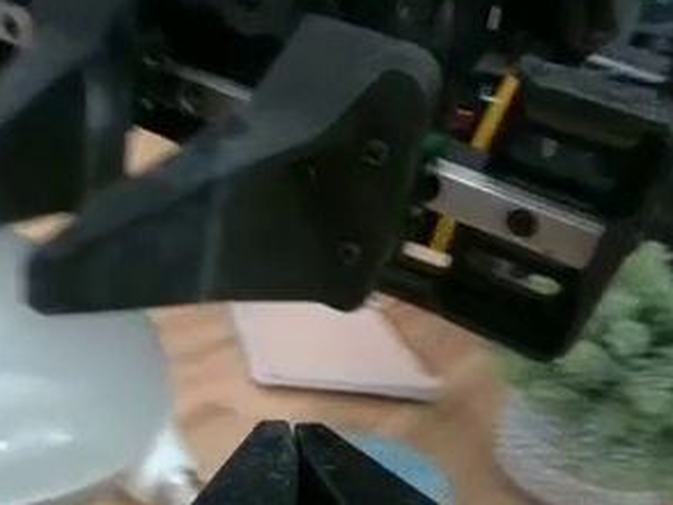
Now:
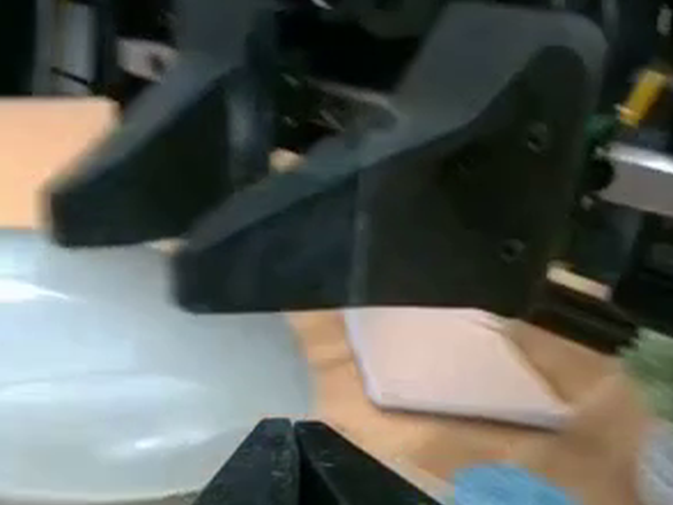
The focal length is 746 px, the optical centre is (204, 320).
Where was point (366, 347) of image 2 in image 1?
[249, 328]
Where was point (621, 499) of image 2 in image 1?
[481, 462]
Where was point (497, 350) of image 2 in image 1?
[375, 328]
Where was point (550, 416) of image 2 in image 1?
[420, 389]
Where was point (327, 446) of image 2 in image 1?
on the gripper
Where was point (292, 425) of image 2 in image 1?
on the gripper
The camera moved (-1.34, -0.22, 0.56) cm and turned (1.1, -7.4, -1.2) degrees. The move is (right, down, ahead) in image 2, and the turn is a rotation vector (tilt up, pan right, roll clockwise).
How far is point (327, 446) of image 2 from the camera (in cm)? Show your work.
Same point in image 1: it moves with the camera, so can't triangulate
Depth by eye ≈ 9.2 cm
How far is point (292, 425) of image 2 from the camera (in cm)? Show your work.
Same point in image 1: it moves with the camera, so can't triangulate
Depth by eye ≈ 10.1 cm
